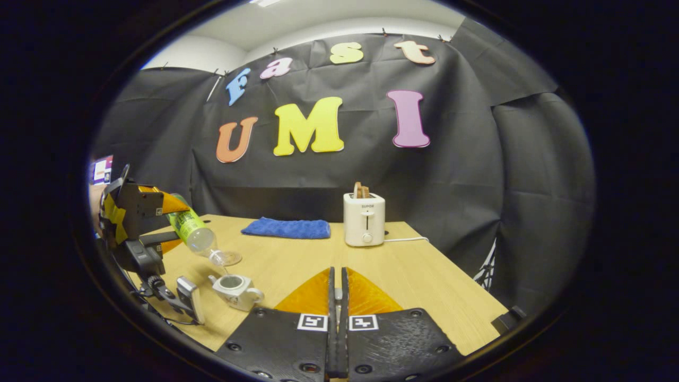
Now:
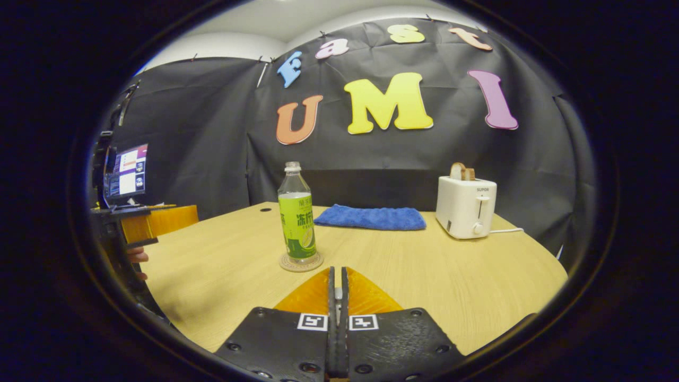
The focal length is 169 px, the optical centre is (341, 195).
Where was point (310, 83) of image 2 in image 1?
[250, 102]
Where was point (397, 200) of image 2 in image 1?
[312, 213]
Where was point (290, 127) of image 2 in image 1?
[228, 146]
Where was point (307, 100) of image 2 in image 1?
[244, 120]
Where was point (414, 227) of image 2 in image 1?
[318, 236]
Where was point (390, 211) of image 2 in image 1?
[304, 223]
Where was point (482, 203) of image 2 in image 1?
[369, 217]
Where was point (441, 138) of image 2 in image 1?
[349, 159]
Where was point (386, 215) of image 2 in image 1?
[299, 226]
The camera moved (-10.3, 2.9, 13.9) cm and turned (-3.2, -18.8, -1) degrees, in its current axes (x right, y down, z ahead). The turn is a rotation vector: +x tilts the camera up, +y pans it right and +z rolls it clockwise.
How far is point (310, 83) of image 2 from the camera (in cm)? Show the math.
Match in image 1: (250, 102)
Lens distortion: too large to triangulate
Depth by eye ≈ 75.9 cm
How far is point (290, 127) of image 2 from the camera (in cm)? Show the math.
Match in image 1: (228, 146)
Lens distortion: too large to triangulate
Depth by eye ≈ 84.1 cm
